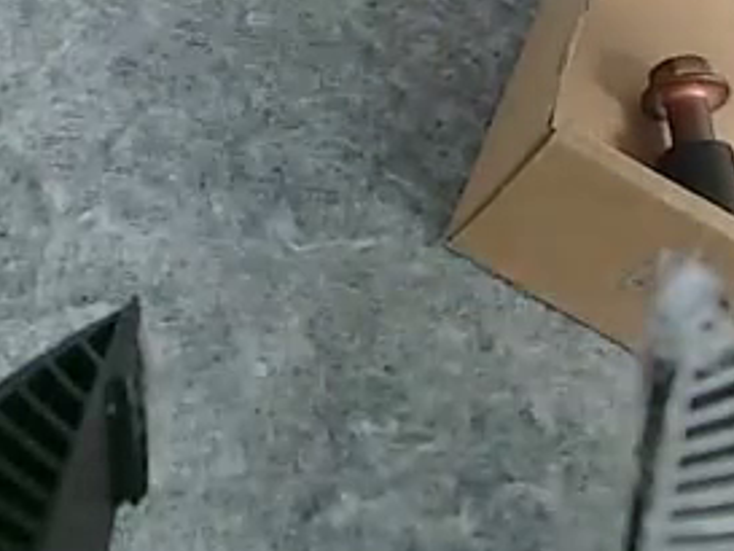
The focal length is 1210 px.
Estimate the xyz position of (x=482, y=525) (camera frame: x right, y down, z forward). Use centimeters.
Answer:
(2.2, 4.8, 24.4)

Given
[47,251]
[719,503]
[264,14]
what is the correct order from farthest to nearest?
[264,14]
[47,251]
[719,503]

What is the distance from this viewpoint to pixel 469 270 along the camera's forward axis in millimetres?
270

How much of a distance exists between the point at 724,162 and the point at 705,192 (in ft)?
0.035

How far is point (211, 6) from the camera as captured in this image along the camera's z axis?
277mm

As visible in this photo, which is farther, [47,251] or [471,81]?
[471,81]

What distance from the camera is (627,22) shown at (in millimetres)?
324

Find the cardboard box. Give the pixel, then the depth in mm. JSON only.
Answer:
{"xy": [560, 216], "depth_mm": 248}

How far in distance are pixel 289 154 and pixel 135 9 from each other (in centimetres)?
4.9

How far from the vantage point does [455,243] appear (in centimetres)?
26.8

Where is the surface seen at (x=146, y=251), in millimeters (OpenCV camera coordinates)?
(-44, -5, 241)

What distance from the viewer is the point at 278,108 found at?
0.888 ft

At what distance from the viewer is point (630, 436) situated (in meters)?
0.266

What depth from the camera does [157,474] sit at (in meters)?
0.223

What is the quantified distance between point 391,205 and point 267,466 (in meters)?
0.068

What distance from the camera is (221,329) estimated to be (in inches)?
9.46

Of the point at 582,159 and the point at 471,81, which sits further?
the point at 471,81

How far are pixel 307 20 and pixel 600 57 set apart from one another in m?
0.078
